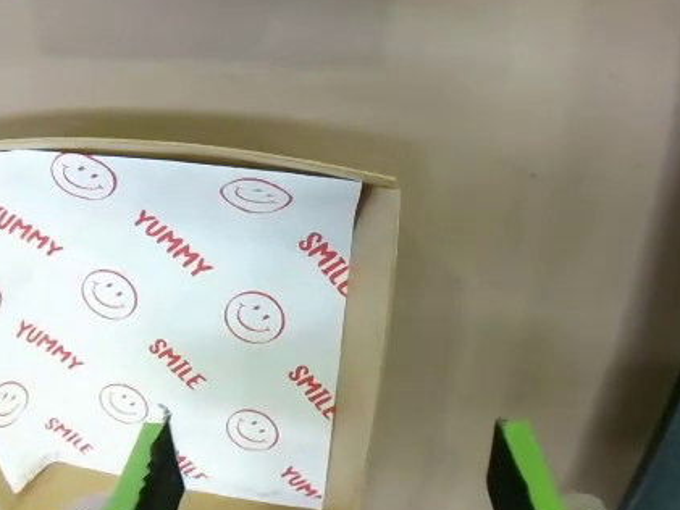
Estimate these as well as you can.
[INFO] measured depth of the spot at (309, 87): 14.5 centimeters
[INFO] the spot at (197, 63) depth estimate: 14.4 centimeters
[INFO] the spot at (144, 194) depth estimate: 14.3 centimeters
[INFO] depth to the spot at (520, 191): 15.1 centimeters
[INFO] sensor-to-spot at (540, 118) distance: 14.3 centimeters
[INFO] distance camera to the spot at (433, 121): 14.6 centimeters
[INFO] camera range to the spot at (651, 238): 15.2 centimeters
